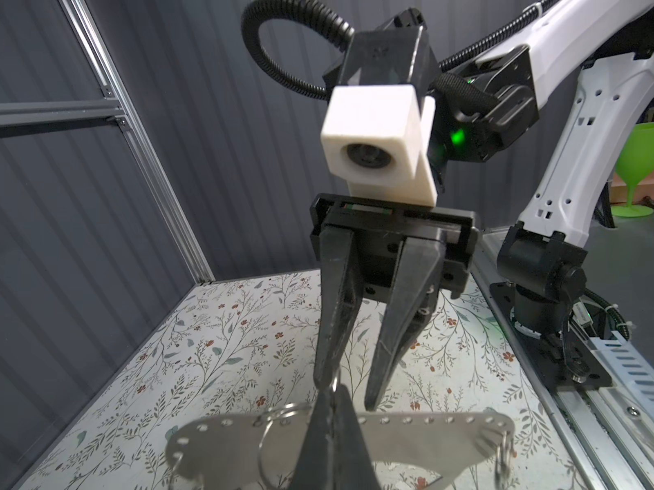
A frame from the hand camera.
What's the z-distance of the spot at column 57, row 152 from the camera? 53.0 cm
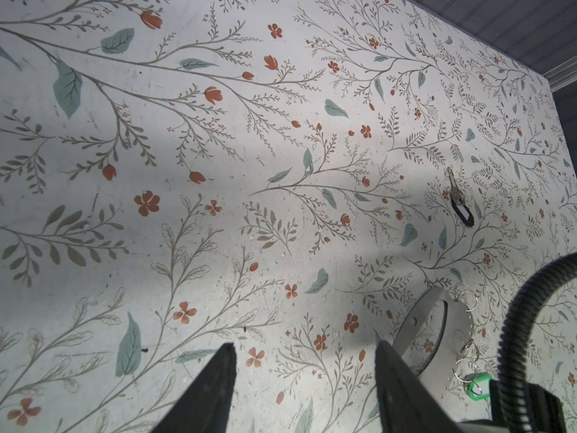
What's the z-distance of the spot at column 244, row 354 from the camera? 18.9 cm
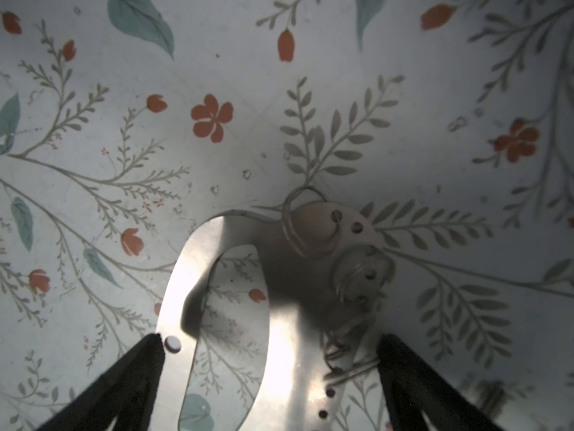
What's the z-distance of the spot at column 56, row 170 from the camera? 9.9 cm
